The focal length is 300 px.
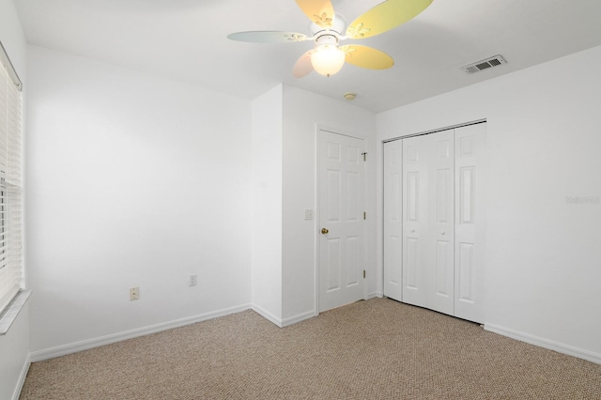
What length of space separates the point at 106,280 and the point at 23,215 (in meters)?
0.77

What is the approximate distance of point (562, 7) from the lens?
1.81 meters

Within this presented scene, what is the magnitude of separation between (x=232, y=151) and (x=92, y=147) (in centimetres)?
128

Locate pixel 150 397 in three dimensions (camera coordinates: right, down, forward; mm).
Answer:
(-943, 1244, 1872)

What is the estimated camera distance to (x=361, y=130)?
3.69 meters

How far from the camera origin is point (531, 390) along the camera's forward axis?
1941mm

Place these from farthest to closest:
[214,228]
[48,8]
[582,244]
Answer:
[214,228]
[582,244]
[48,8]

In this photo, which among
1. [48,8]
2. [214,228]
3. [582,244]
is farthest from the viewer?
[214,228]

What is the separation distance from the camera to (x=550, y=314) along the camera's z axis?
8.08 ft

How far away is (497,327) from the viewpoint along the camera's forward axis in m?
2.77

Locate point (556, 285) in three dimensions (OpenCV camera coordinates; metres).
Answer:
(2.10, 0.71, 2.44)

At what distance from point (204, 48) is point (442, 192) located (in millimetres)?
2740

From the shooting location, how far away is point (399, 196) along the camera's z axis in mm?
3686

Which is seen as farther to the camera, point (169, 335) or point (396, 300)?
point (396, 300)

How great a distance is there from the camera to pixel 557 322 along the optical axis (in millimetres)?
2432

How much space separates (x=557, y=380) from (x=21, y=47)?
173 inches

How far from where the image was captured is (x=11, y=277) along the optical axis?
6.38 feet

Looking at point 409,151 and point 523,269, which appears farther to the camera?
point 409,151

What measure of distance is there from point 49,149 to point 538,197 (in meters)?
4.04

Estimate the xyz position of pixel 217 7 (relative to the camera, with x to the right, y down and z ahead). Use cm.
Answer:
(-51, -118, 182)

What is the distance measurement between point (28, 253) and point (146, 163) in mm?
1099

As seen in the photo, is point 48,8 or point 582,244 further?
point 582,244

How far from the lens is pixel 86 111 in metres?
2.49
